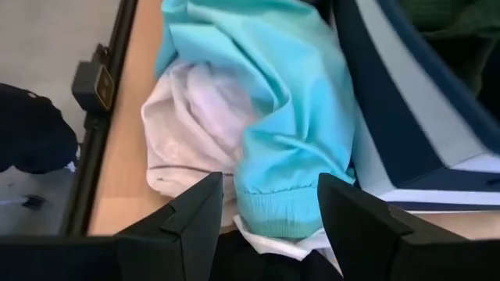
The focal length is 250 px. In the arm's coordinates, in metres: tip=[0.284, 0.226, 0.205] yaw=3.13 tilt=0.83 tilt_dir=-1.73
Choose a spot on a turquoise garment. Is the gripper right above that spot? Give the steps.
Turquoise garment: at (289, 101)
Going straight down, the gripper lands at: (239, 227)
Offset right in the image ≈ 0.025 m
Offset up in the image ≈ 0.077 m
Image right, in the arm's axes = (cos(yaw), sin(yaw)) = (cos(3.13), sin(3.13)) = (-1.000, 0.012)
Image up, in the arm's axes = (-sin(yaw), cos(yaw)) = (-0.012, -1.000)
Move = offset right × image right + offset up × image up = 0.025 × (-1.000, 0.012) + 0.077 × (-0.012, -1.000) = (-0.026, -0.077) m
Target = tip + move = (0.284, 0.226) + (-0.026, -0.077) = (0.258, 0.149) m
Distance to move = √((-0.026)² + (-0.077)²) = 0.081 m
Lined up (within 0.02 m)? 0.081 ≥ 0.02, so no
